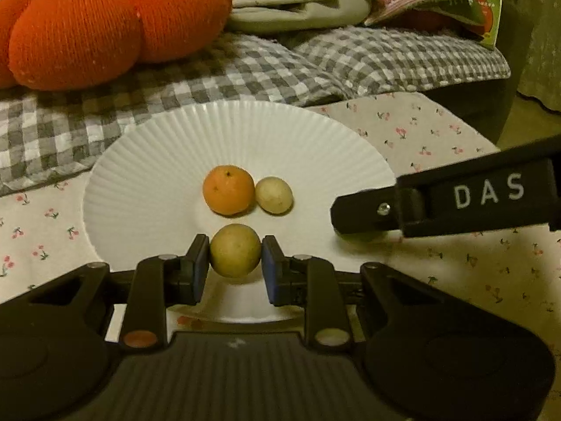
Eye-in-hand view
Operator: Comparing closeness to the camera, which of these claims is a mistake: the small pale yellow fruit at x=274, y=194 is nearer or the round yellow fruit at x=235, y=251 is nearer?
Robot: the small pale yellow fruit is nearer
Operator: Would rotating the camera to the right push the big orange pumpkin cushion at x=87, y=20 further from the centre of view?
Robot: yes
